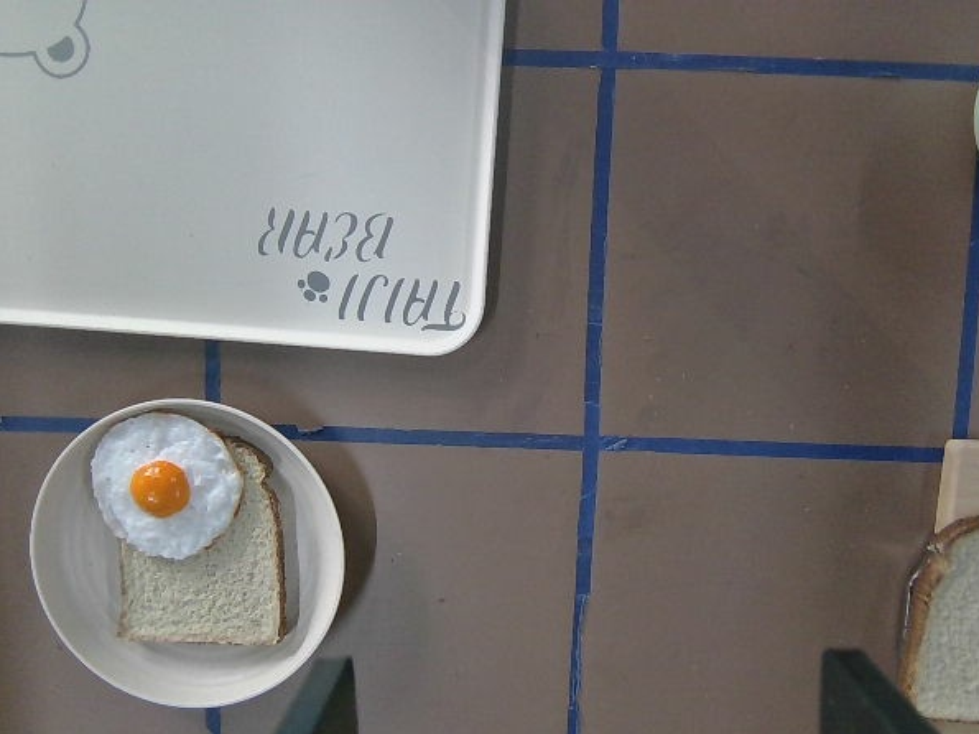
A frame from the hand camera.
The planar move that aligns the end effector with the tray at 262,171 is 17.6 centimetres left and 16.0 centimetres up.
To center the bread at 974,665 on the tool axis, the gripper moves 27.5 centimetres right and 15.2 centimetres down.
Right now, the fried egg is 38.0 centimetres from the gripper tips.
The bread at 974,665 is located 44.5 centimetres from the end effector's fingertips.
